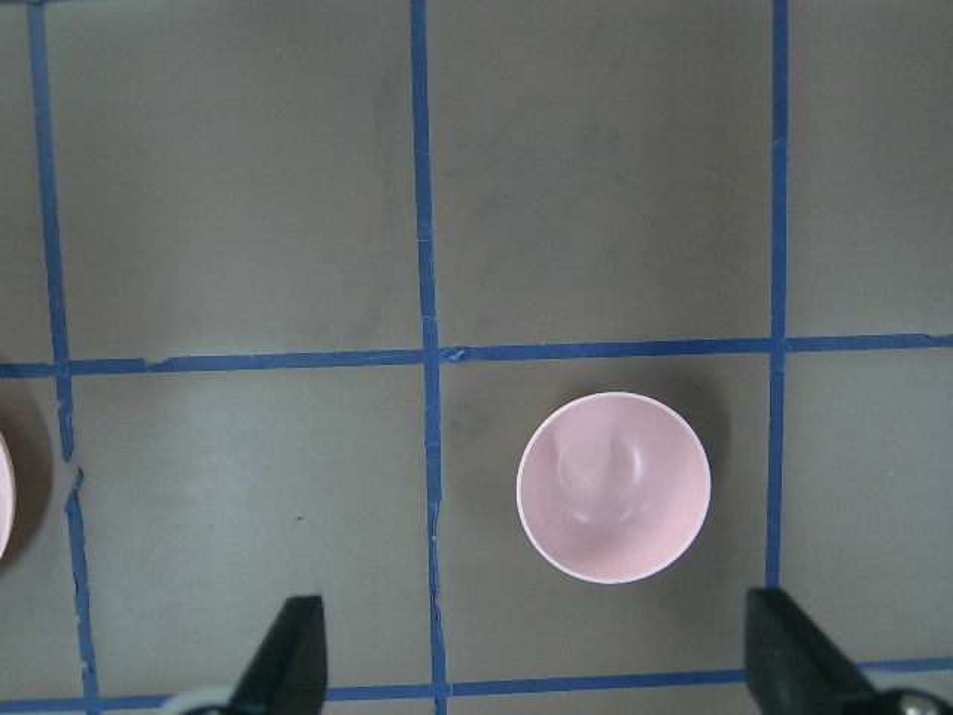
Sideways, where's the small deep pink bowl located at (611, 486) compared to the fingertips (centimetres)? Just the number. Count right as positive. 7.5
